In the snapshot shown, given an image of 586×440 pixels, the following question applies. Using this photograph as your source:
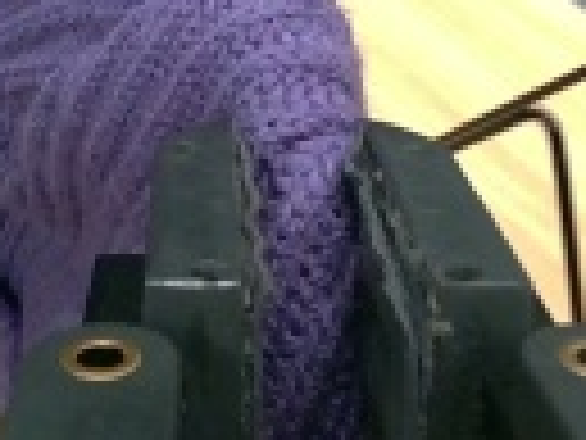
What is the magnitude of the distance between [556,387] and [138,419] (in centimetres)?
2.8

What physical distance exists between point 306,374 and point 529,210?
1.123ft

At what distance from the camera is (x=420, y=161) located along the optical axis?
100 millimetres

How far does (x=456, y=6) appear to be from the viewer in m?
0.49

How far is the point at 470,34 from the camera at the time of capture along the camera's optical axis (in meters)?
0.48

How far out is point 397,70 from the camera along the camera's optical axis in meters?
0.46

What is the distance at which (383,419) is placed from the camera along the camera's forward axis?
90 millimetres

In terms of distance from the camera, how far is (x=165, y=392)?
0.220ft

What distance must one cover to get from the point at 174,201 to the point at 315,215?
0.060 ft

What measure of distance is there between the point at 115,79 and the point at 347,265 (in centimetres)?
5.2

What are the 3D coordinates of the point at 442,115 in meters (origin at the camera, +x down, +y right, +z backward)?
(-0.047, 0.066, -0.447)

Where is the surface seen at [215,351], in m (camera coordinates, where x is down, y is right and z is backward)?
(0.010, -0.006, -0.078)

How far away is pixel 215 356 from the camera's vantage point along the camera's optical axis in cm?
7.8

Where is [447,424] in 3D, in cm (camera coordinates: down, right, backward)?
(1.6, 1.2, -8.1)

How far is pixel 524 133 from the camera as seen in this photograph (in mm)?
445

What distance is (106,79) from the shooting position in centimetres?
13.5
